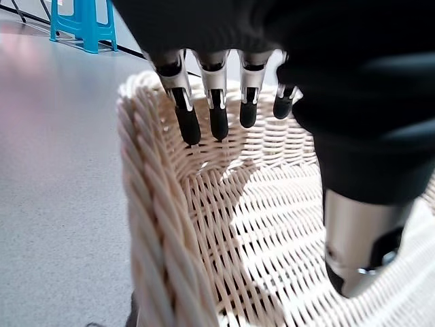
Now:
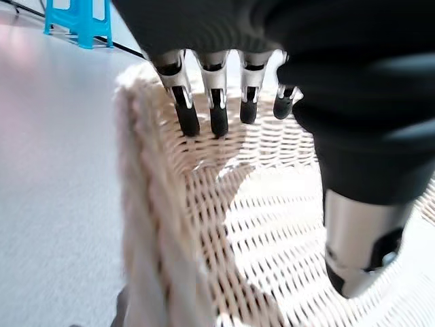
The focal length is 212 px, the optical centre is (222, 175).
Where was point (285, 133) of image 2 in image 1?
[289, 132]
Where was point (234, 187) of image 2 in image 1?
[238, 188]
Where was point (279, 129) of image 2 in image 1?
[283, 128]
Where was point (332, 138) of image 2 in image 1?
on the gripper
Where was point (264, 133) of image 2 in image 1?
[268, 134]
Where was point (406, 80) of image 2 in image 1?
on the gripper
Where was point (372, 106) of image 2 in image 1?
on the gripper
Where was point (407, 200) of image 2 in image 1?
on the gripper
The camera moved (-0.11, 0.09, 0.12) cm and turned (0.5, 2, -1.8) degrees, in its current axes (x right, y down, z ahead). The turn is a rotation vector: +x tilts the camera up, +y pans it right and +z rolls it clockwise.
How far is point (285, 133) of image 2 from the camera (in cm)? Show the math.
In image 1: (289, 132)
Lens distortion: small
Corrected for the turn = (289, 132) rotated by (-0.5, -2, 1.8) degrees = (282, 136)
Disparity in x = 282 - 285 = -3 px, too small to triangulate
Estimated depth ~ 19.8 cm
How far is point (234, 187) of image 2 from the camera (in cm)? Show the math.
In image 1: (238, 188)
Lens distortion: small
Corrected for the turn = (238, 188) rotated by (-0.5, -2, 1.8) degrees = (230, 190)
Disparity in x = 230 - 234 = -4 px, too small to triangulate
Estimated depth ~ 19.2 cm
